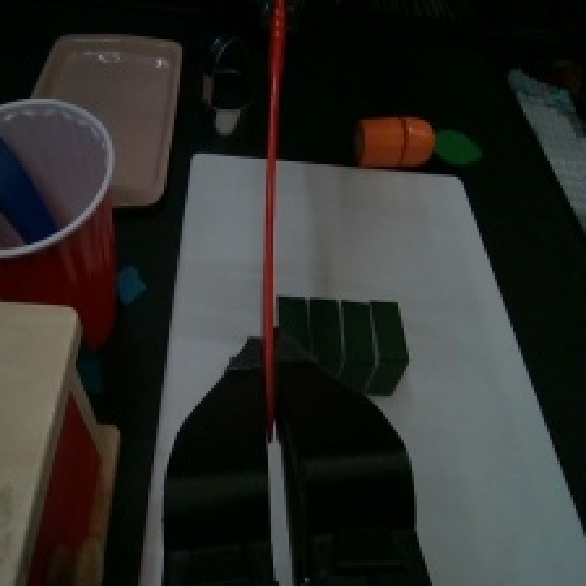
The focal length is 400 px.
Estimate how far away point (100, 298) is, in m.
0.245
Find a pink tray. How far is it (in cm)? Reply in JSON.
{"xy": [115, 82], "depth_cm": 41.2}
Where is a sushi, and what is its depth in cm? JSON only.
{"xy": [337, 337], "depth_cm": 24.5}
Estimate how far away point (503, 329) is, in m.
0.304
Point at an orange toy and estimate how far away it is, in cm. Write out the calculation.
Location: (391, 139)
Endpoints: (355, 141), (433, 141)
Span in the image = 433 − 355 = 78 px
Physical span ≈ 7.2 cm
Depth = focal length × physical span ÷ span in the image = 400 × 7.2 ÷ 78 = 36.9 cm
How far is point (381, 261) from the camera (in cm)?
32.6
